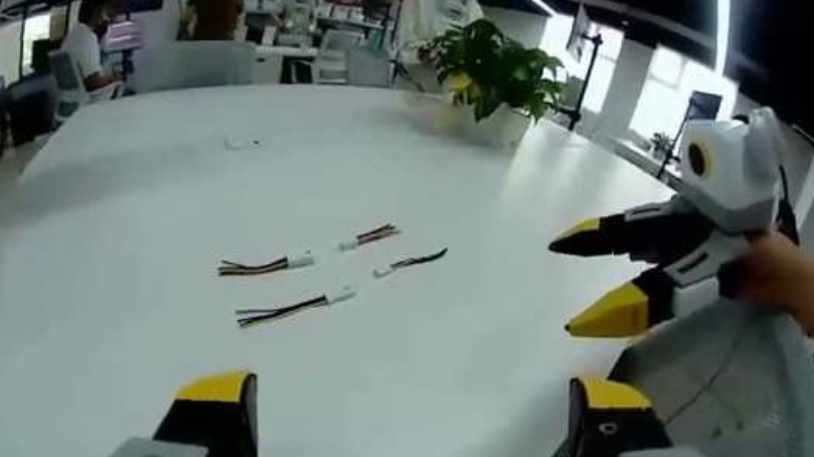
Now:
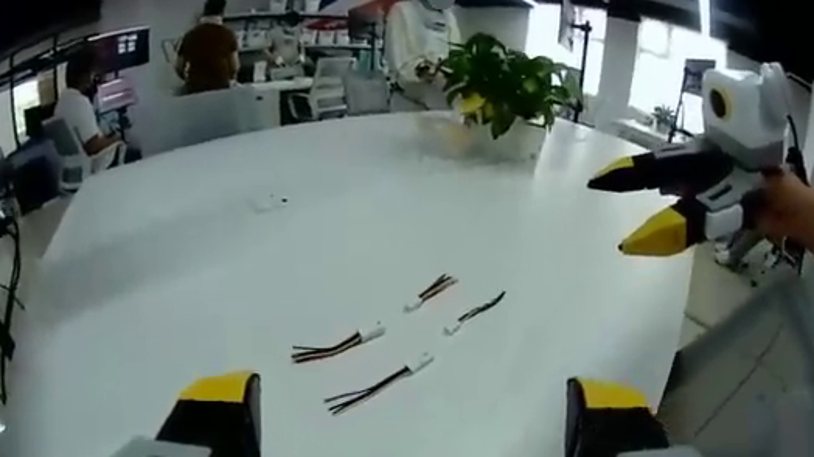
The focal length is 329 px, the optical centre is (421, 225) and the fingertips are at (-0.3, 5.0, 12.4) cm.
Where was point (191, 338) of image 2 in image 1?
[136, 246]
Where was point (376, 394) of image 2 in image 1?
[289, 315]
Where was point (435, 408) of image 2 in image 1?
[344, 339]
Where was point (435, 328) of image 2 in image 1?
[365, 269]
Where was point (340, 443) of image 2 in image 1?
[240, 354]
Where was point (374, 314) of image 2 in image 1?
[306, 244]
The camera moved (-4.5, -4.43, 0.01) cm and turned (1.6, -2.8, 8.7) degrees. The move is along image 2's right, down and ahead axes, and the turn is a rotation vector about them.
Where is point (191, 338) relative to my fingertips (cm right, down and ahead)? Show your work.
Match in image 1: (136, 246)
Lens distortion: too large to triangulate
Depth ≈ 25.6 cm
Right of the camera ≈ -23.0 cm
Down from the camera ≈ 11.2 cm
From the fingertips = (right, down, depth) - fingertips = (-23.0, 11.2, 25.6) - (-0.3, 5.0, 12.4) = (-22.7, 6.2, 13.2) cm
Is that point where the fingertips would close? no
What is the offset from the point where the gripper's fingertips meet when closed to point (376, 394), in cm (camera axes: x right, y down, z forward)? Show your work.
Match in image 1: (289, 315)
Lens distortion: too large to triangulate
Depth ≈ 24.2 cm
Right of the camera ≈ -3.6 cm
Down from the camera ≈ 13.7 cm
From the fingertips = (right, down, depth) - fingertips = (-3.6, 13.7, 24.2) - (-0.3, 5.0, 12.4) = (-3.3, 8.7, 11.8) cm
Is that point where the fingertips would close? no
